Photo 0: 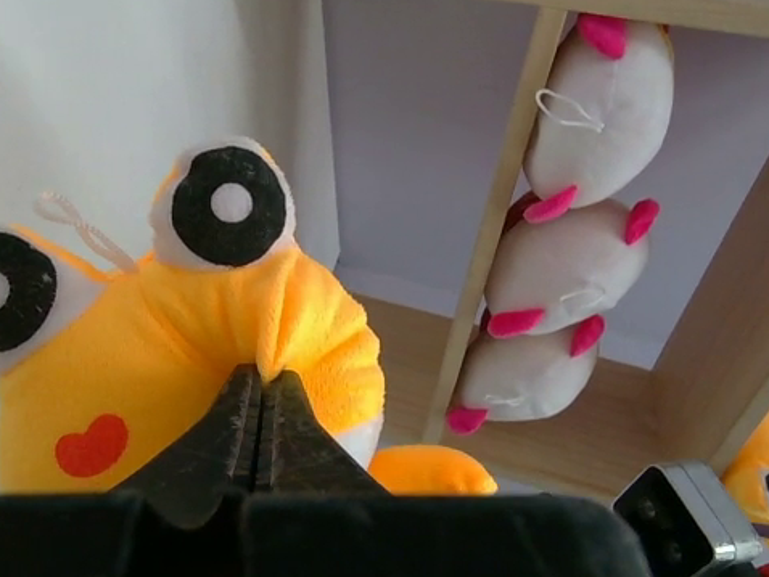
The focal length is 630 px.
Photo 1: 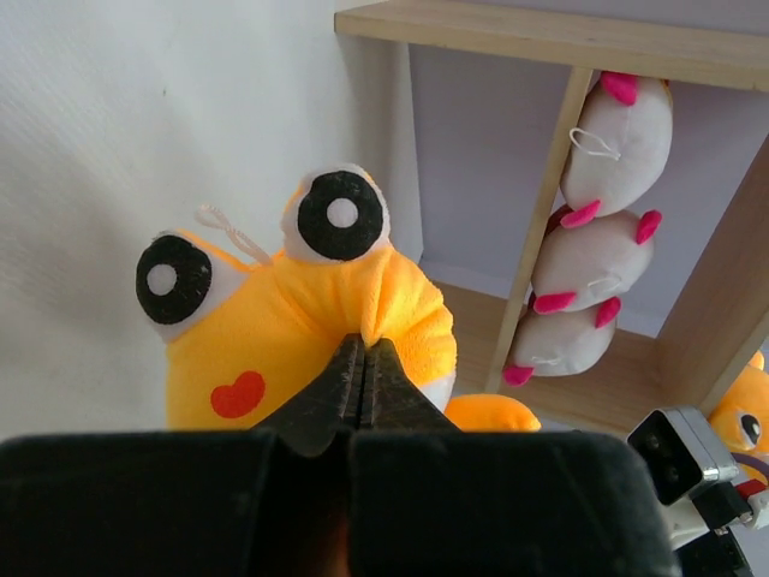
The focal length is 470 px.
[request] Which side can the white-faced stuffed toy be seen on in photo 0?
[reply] right
